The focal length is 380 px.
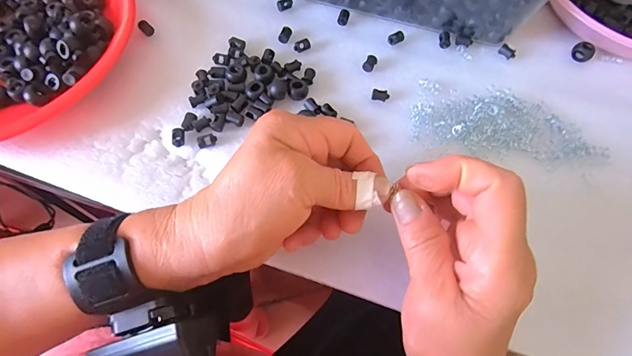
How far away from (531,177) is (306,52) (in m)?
0.21

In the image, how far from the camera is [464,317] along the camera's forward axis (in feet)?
0.57

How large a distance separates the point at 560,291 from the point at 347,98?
0.697ft

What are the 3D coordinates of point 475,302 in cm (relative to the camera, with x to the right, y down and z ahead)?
(7.3, 5.7, 17.5)

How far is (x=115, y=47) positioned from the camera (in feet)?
1.03

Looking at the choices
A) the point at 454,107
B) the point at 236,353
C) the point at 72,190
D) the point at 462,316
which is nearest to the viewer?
the point at 462,316

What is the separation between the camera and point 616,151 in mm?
304

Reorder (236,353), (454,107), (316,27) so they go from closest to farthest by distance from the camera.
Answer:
(454,107) < (316,27) < (236,353)

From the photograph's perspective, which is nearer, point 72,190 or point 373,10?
point 72,190

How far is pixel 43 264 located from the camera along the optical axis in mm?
201

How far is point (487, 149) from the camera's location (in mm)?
306

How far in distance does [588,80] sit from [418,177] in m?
0.26

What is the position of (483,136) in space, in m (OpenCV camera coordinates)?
(0.135, -0.034, 0.310)

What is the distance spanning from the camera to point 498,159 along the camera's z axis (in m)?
0.30

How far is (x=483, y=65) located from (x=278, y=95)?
0.19 m

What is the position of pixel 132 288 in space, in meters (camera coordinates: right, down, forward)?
(-0.094, 0.057, 0.197)

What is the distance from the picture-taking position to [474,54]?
1.159 ft

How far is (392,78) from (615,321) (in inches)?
9.27

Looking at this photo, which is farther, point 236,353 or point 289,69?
point 236,353

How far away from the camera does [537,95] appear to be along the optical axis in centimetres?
33.3

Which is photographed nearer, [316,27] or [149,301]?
[149,301]

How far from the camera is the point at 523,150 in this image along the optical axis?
1.004 ft

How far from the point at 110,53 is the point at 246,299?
1.901ft
